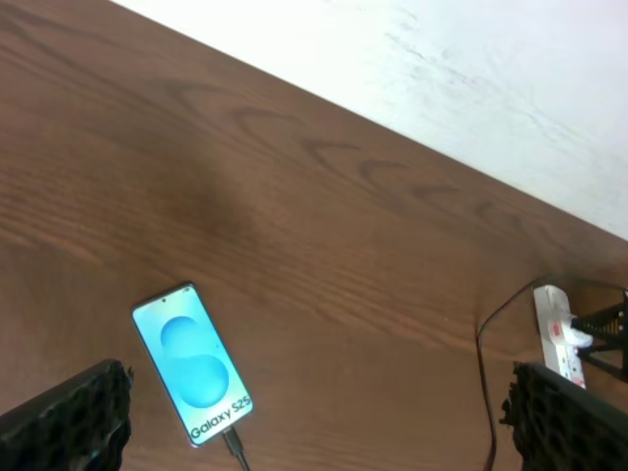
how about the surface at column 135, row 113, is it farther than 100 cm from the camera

no

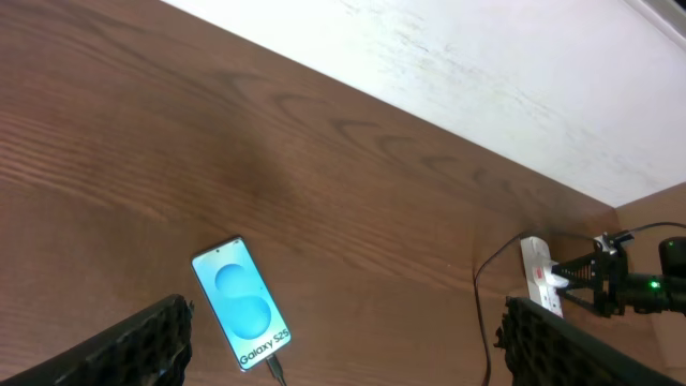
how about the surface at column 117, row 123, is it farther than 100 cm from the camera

no

